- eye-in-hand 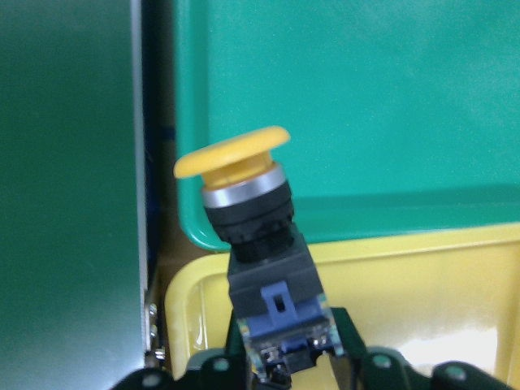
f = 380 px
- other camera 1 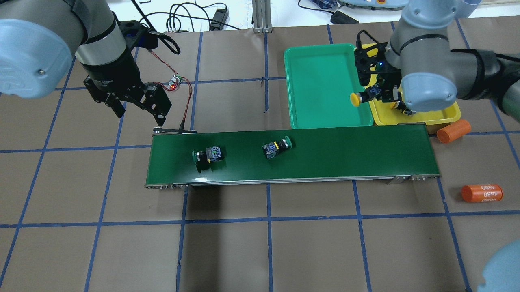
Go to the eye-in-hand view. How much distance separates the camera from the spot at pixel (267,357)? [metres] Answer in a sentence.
It's about 0.115 m away.

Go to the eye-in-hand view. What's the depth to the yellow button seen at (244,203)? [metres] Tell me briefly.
Roughly 0.109 m from the viewpoint.

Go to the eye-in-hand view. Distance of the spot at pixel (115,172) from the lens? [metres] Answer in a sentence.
It's roughly 0.196 m from the lens.

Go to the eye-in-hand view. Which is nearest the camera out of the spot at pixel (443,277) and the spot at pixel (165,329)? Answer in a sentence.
Pretty sure it's the spot at pixel (165,329).

